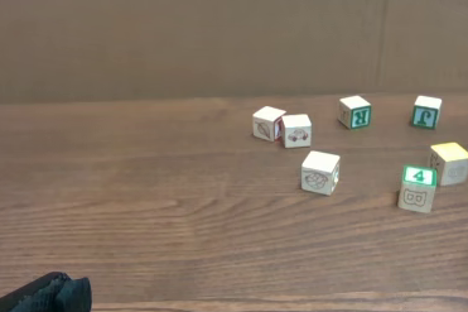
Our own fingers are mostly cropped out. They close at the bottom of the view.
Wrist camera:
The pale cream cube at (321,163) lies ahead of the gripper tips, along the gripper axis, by 28 centimetres.
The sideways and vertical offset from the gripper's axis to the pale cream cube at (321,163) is 4 centimetres to the right and 11 centimetres down.
